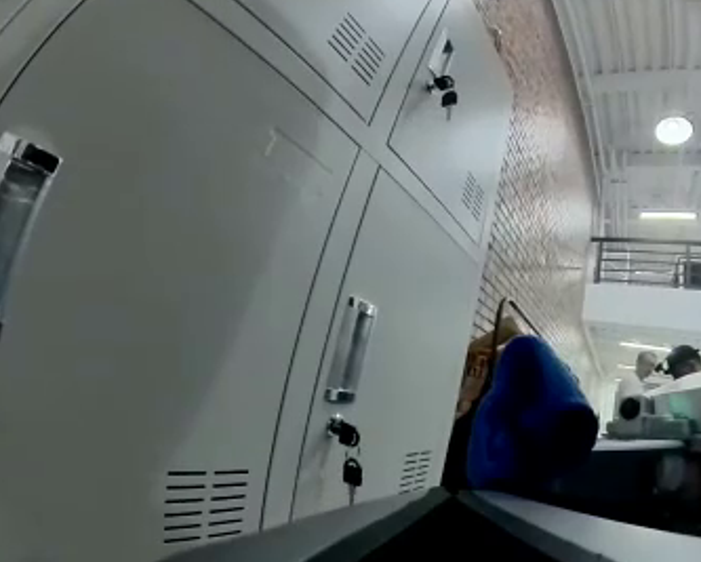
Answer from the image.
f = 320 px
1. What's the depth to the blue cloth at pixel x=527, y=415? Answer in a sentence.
The distance from the camera to the blue cloth at pixel x=527, y=415 is 10.0 centimetres.
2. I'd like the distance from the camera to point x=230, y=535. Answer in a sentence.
Point x=230, y=535 sits 22.3 centimetres from the camera.
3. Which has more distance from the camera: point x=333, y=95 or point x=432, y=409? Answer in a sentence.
Measured from the camera, the farther of point x=432, y=409 and point x=333, y=95 is point x=432, y=409.
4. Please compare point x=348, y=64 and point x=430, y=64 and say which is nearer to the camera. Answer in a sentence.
Of the two, point x=348, y=64 and point x=430, y=64, the one nearest the camera is point x=348, y=64.
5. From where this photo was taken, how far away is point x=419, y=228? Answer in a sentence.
From the viewpoint of this photo, point x=419, y=228 is 41.0 centimetres away.
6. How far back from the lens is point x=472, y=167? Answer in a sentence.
The depth of point x=472, y=167 is 51.3 centimetres.
